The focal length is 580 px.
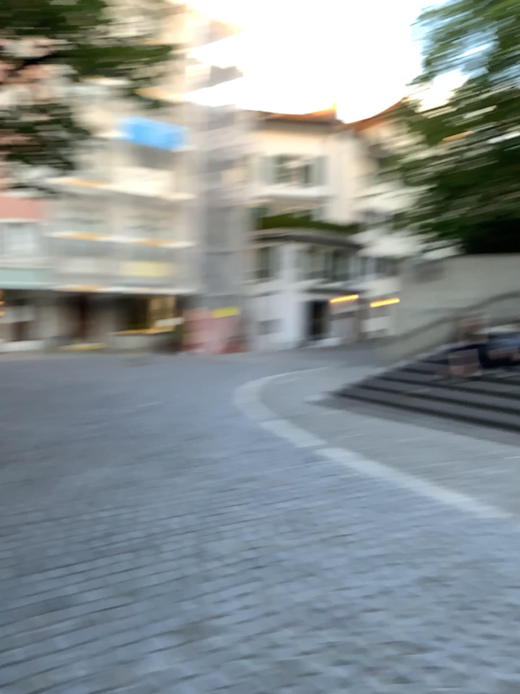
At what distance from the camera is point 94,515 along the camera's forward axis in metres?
4.24

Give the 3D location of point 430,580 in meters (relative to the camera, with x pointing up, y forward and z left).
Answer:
(-1.40, 3.38, -1.00)

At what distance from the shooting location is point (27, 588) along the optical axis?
10.1 feet

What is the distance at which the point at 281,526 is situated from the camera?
4.15 m

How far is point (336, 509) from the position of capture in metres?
4.55

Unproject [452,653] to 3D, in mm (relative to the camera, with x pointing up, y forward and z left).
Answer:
(-1410, 2611, -870)

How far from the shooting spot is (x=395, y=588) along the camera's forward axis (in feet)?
10.7

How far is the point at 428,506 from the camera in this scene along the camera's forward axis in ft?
15.6

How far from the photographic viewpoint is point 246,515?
4348 mm

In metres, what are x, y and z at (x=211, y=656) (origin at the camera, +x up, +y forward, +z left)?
(-1.36, 2.49, 0.20)

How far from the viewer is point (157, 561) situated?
137 inches

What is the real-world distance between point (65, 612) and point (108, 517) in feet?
4.51

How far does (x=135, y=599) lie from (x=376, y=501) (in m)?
2.43

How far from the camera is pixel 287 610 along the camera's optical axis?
2934mm

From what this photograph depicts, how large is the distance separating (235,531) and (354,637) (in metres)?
1.46
